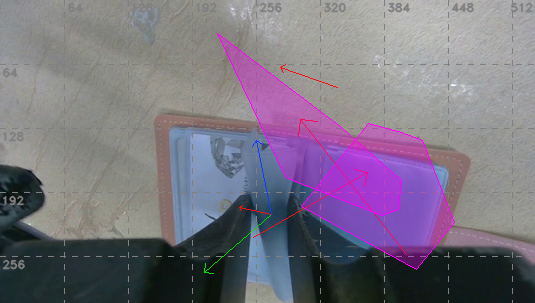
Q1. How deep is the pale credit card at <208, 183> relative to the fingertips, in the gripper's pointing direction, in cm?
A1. Estimated 1.2 centimetres.

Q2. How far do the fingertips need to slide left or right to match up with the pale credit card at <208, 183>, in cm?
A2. I'd say 3.4 centimetres to the left.

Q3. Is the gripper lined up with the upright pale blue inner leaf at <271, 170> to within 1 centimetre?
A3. no

